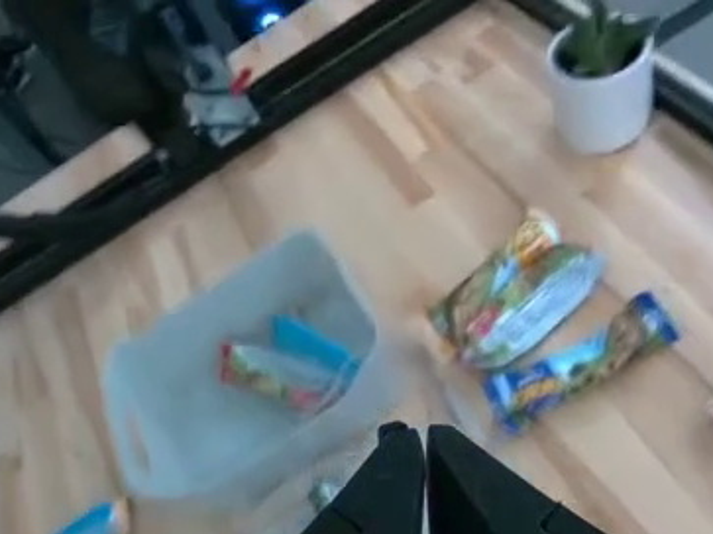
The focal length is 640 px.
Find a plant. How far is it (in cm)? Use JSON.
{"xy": [602, 46], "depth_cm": 46.3}
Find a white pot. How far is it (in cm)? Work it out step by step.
Location: (602, 106)
Endpoints: (552, 90), (653, 90)
Apparent size = 653 - 552 = 101 px
True size ~ 7.5 cm
Distance = focal length * true size / apparent size = 640 * 7.5 / 101 = 47.5 cm
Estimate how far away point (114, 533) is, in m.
0.484
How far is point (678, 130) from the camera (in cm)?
50.0
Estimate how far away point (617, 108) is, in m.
0.478
